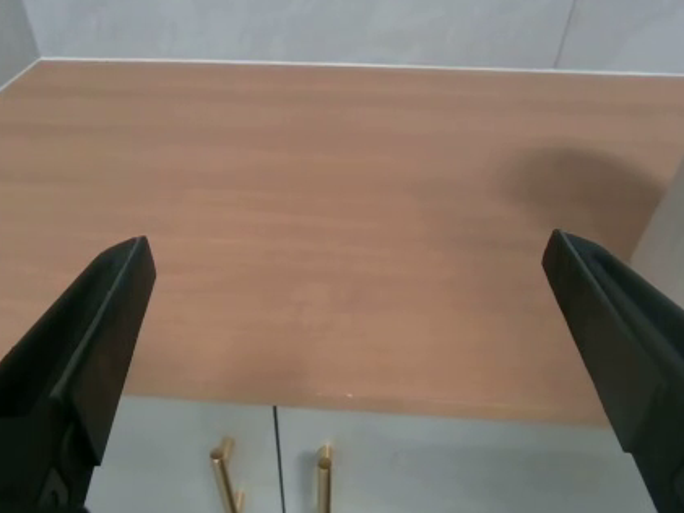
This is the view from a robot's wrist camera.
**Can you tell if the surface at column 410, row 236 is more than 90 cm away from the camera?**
No.

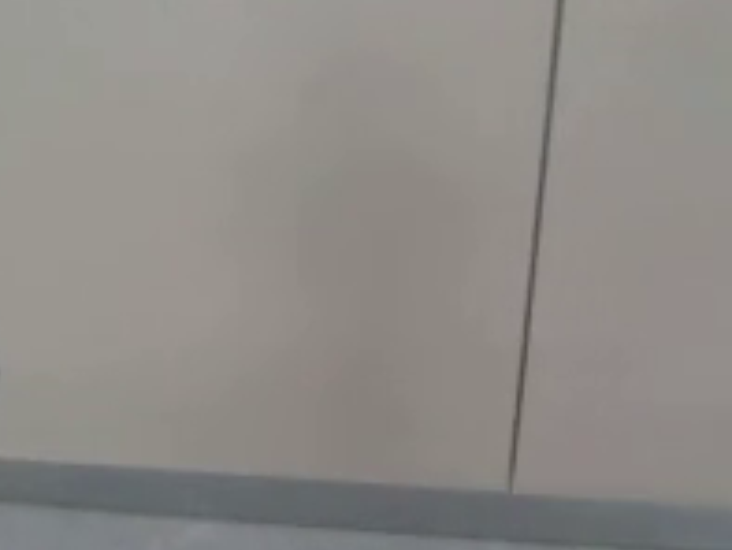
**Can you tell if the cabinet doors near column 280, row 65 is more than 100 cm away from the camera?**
No.

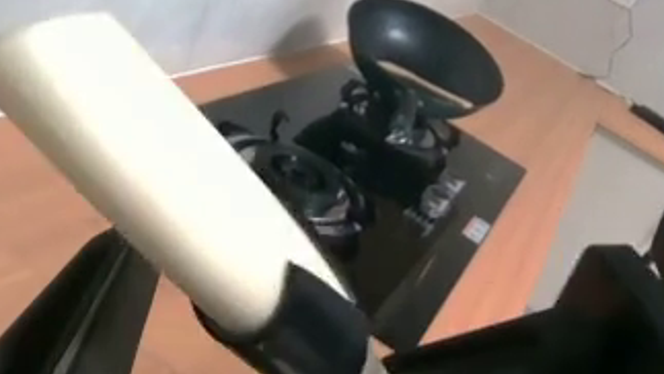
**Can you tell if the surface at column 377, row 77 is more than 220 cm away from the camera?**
No.

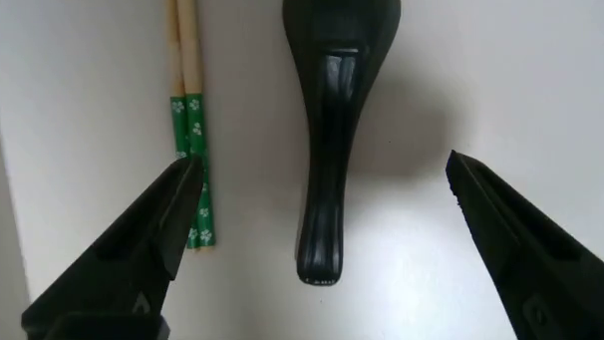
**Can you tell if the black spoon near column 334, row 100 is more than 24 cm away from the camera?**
No.

